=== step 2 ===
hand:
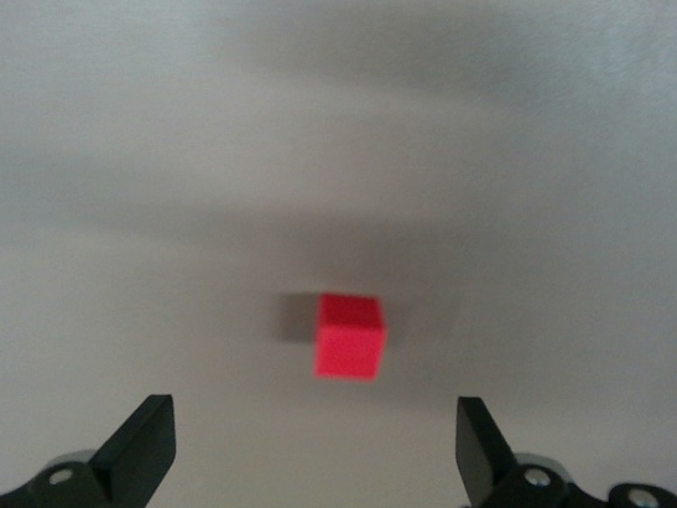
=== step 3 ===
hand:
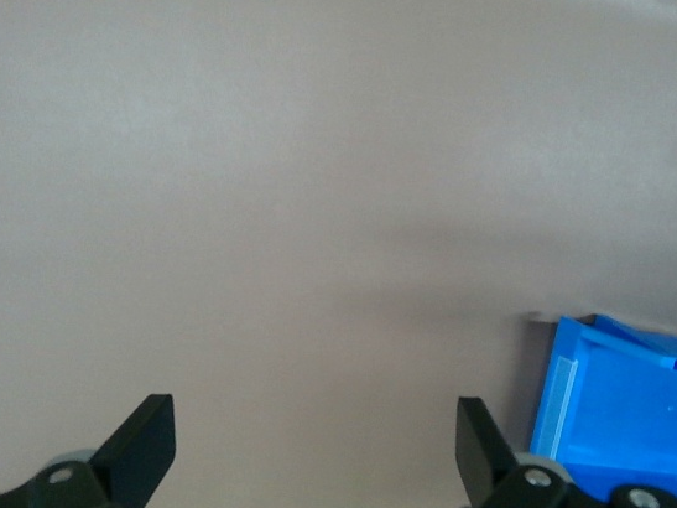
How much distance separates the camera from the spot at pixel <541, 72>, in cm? 58.5 centimeters
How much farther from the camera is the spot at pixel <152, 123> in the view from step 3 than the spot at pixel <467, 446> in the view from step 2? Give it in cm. 44.7 centimeters
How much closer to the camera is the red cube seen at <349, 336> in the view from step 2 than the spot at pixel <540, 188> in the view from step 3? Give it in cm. 35.4 centimeters
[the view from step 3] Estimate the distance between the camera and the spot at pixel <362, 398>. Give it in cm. 65.8 centimeters
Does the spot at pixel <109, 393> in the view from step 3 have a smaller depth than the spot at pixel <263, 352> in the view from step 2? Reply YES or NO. NO
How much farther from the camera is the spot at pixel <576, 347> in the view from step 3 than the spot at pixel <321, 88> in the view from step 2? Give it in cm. 35.4 centimeters
